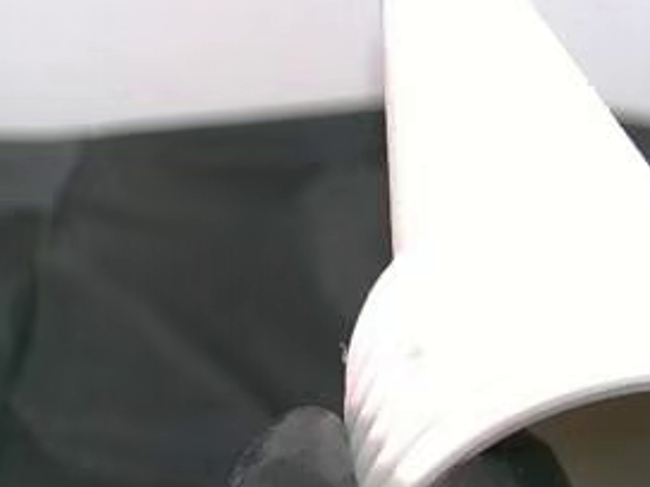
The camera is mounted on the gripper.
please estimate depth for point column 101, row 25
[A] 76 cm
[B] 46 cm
[B] 46 cm
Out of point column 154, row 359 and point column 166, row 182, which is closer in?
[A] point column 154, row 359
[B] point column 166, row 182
[A] point column 154, row 359
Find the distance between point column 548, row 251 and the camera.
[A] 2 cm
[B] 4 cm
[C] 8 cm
[C] 8 cm
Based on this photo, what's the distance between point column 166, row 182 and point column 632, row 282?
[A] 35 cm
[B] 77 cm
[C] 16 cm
[A] 35 cm
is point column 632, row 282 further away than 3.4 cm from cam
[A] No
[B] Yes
[B] Yes
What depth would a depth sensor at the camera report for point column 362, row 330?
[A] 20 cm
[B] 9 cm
[B] 9 cm
